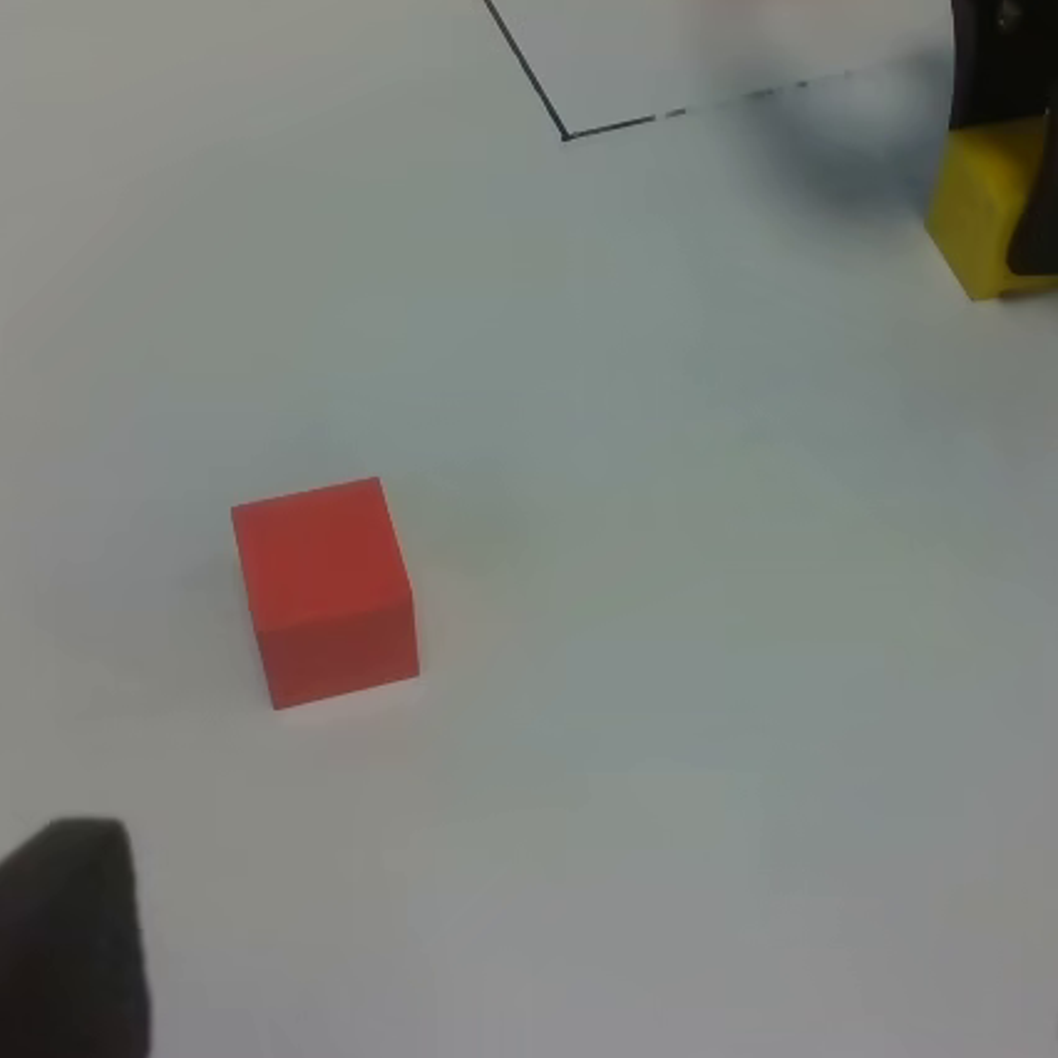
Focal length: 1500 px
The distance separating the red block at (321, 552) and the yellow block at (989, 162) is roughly 24.7 centimetres.
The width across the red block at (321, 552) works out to 3.9 centimetres.
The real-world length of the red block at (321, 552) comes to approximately 5.4 centimetres.
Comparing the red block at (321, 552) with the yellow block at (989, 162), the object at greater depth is the yellow block.
